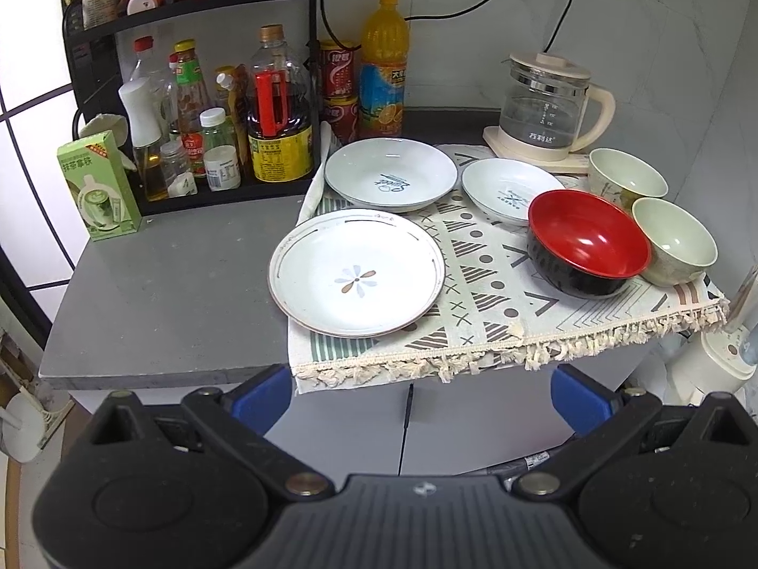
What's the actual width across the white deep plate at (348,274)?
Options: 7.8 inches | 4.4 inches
7.8 inches
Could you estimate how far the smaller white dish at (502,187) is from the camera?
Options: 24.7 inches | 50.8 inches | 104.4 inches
24.7 inches
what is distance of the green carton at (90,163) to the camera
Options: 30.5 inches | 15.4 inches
15.4 inches
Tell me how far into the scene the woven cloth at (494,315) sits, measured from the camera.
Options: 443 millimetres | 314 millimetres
443 millimetres
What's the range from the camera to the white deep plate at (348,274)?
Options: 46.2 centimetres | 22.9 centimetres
46.2 centimetres
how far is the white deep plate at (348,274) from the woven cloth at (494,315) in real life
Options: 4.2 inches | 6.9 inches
6.9 inches
